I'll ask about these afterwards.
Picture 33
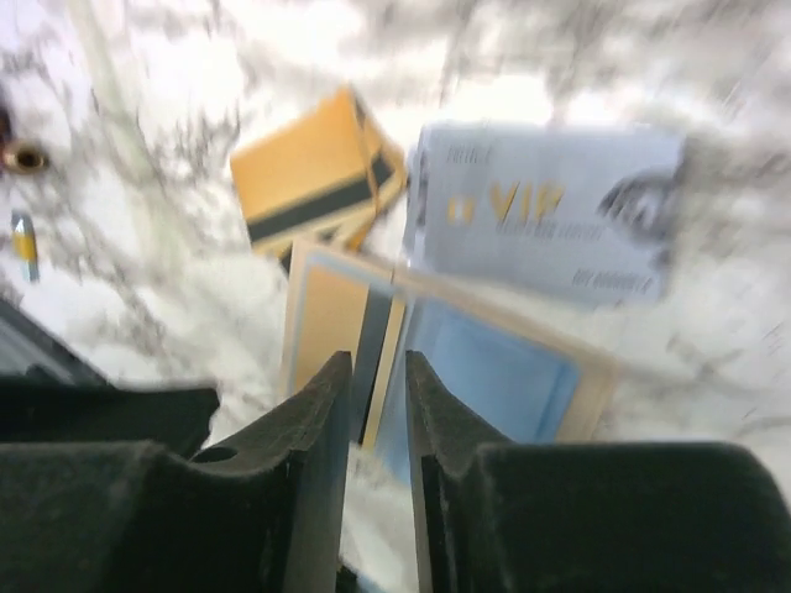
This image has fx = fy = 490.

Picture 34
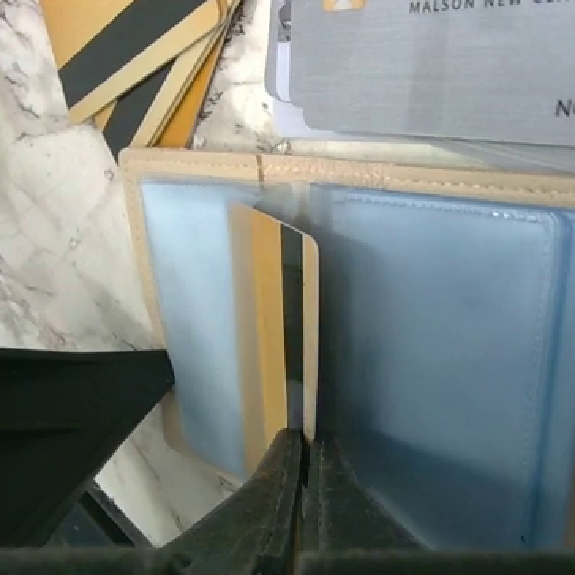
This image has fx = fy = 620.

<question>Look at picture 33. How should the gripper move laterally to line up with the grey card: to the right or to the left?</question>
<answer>right</answer>
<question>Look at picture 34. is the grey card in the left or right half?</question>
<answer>right</answer>
